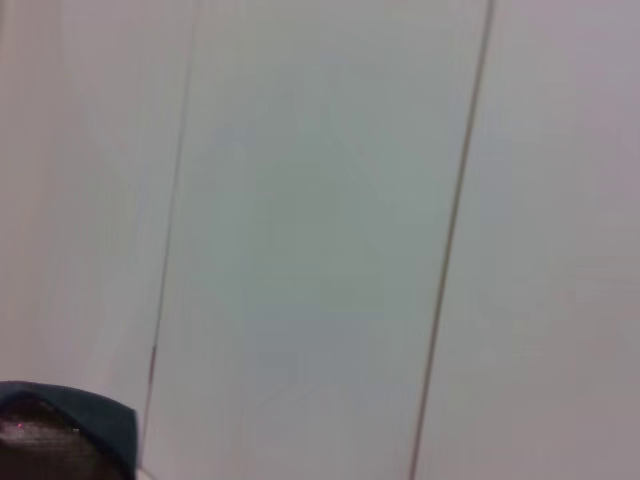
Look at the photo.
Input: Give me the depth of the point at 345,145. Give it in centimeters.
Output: approximately 46.4 cm
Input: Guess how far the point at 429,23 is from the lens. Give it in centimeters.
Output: approximately 41.6 cm
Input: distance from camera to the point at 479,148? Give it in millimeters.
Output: approximately 394 mm
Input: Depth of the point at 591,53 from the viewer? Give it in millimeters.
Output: approximately 350 mm
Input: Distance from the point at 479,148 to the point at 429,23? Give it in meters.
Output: approximately 0.095 m
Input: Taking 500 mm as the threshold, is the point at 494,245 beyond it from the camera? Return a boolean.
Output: false
